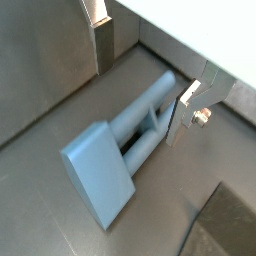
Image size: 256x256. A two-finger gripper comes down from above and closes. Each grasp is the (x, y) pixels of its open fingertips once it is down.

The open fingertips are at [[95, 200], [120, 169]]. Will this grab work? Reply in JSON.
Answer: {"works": false, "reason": "too_narrow"}

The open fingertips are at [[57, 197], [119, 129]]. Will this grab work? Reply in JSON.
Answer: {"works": true}

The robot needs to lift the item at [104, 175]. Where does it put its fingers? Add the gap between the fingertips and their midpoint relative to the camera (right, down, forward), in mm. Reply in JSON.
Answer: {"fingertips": [[60, 211], [125, 132]], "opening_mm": 85, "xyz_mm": [-27, 28, 152]}

